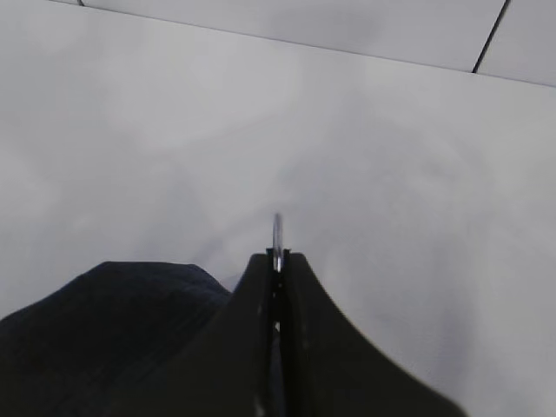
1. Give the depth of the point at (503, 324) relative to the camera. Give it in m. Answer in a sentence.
In camera coordinates, the point at (503, 324) has a depth of 0.282 metres.
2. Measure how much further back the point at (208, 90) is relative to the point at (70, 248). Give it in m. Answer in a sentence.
Behind the point at (70, 248), at a greater camera distance, sits the point at (208, 90), by 0.055 metres.
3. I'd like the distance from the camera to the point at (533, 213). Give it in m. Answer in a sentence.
The point at (533, 213) is at a depth of 0.313 metres.
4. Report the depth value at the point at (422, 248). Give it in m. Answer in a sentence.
The point at (422, 248) is at a depth of 0.306 metres.
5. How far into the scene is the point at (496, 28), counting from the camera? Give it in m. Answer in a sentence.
The point at (496, 28) lies at roughly 0.324 metres from the camera.
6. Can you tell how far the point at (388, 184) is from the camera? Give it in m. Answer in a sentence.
From the lens, the point at (388, 184) is about 0.329 metres away.
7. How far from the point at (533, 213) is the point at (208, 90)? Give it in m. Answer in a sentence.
The vector from the point at (208, 90) to the point at (533, 213) has a length of 0.278 metres.
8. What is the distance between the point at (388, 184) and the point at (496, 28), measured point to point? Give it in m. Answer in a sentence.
Between the point at (388, 184) and the point at (496, 28), the distance is 0.142 metres.
